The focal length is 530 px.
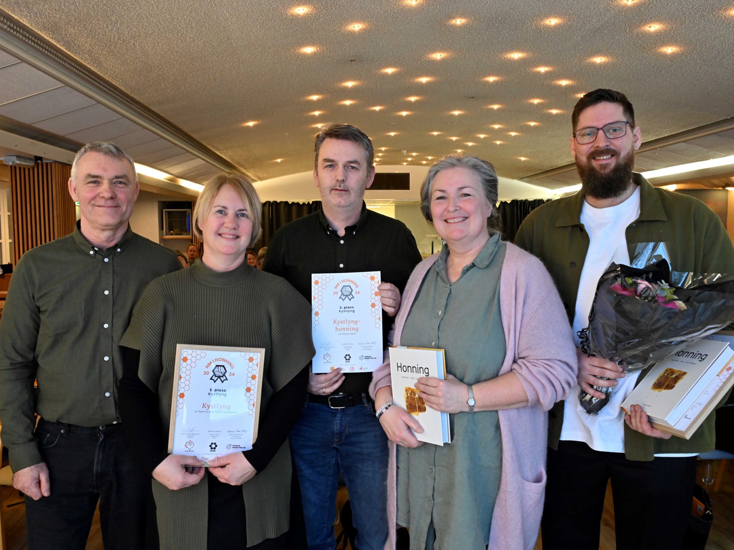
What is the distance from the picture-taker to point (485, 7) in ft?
16.3

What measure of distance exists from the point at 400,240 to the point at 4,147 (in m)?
6.59

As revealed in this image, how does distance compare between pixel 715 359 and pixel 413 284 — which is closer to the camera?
pixel 715 359

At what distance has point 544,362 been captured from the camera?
165 cm

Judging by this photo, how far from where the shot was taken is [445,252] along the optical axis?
198 cm

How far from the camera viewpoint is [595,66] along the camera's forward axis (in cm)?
653

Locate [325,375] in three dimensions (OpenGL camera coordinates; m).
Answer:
(-0.16, -0.38, -2.03)

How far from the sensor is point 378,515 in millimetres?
2125

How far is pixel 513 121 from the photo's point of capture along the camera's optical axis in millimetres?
9951

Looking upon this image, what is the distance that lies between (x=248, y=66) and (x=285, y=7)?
1.71m

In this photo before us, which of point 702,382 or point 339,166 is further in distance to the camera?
point 339,166

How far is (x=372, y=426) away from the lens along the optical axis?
6.98 ft

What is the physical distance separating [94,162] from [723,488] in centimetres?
498

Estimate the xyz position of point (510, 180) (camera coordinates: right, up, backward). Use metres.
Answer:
(4.58, 3.01, -17.18)

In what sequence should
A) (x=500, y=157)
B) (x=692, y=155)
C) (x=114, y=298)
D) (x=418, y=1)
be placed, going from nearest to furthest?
(x=114, y=298)
(x=418, y=1)
(x=692, y=155)
(x=500, y=157)

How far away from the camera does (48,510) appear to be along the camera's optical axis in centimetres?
196

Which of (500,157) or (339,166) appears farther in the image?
(500,157)

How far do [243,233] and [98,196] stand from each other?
2.02 feet

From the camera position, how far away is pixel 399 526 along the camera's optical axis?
2.01 metres

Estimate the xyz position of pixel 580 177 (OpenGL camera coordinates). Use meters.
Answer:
(0.85, 0.38, -2.13)

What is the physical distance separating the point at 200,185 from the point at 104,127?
668cm

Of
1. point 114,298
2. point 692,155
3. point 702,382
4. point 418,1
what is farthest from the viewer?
point 692,155

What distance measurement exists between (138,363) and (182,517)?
0.52m
